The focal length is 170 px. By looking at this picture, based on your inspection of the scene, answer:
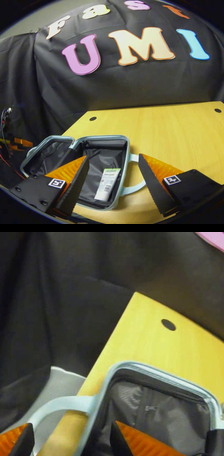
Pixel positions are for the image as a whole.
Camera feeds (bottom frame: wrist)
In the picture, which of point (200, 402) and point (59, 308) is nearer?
point (200, 402)

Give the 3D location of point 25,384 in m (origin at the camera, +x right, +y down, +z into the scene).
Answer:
(-0.359, 0.191, 0.632)

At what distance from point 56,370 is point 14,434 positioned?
814 millimetres

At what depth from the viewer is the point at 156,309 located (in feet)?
1.740

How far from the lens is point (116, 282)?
1.939ft

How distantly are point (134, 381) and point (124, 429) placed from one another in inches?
4.84

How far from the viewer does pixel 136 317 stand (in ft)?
1.481

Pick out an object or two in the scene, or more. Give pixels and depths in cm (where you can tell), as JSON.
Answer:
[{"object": "open suitcase", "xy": [155, 413], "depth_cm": 21.8}, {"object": "pale handle", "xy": [54, 409]}]

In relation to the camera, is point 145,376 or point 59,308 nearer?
point 145,376

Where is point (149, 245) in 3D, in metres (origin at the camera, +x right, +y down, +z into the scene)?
(0.142, -0.364, 0.462)

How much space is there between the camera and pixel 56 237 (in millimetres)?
472

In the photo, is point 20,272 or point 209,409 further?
point 20,272

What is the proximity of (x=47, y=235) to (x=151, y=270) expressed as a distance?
37.9cm

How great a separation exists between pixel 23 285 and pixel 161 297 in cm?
48.5

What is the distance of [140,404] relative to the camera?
0.723 ft

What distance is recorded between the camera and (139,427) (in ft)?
0.642

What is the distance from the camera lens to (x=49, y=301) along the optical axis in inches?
24.81

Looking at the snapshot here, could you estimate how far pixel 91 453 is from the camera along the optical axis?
0.476 ft
